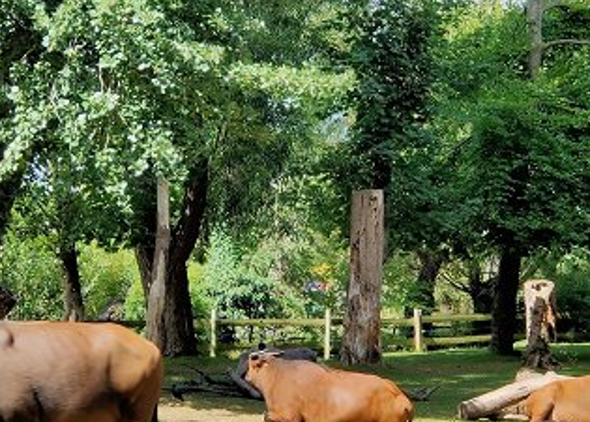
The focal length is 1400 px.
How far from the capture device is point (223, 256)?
40865 mm

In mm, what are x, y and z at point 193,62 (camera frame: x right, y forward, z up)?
(-1409, 19390, 2060)

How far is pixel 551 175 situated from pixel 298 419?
54.6 feet

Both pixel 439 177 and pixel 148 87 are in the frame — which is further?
pixel 439 177

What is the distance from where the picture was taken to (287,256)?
41.2 m

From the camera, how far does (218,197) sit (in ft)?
105

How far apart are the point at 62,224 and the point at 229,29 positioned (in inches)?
344

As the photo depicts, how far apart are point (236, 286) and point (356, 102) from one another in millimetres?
9981

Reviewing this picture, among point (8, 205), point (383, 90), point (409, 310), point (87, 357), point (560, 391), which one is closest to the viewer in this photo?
point (87, 357)

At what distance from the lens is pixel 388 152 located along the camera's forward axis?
3228cm

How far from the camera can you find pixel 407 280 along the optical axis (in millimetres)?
44347

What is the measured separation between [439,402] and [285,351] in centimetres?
271

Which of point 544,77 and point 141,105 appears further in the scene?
point 544,77

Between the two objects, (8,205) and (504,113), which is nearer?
(8,205)

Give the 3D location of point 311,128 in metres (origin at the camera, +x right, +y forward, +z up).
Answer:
(0.39, 32.12, 1.90)

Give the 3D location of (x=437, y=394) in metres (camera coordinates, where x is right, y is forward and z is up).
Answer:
(2.38, 23.58, -3.07)

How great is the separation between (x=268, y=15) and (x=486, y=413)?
11.3 metres

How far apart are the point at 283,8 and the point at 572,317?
23320 mm

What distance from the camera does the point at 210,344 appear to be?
36941mm

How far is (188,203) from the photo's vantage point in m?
32.4

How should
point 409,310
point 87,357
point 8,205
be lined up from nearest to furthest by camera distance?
point 87,357 → point 8,205 → point 409,310

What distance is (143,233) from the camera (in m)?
33.1

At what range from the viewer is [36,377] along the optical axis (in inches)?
412
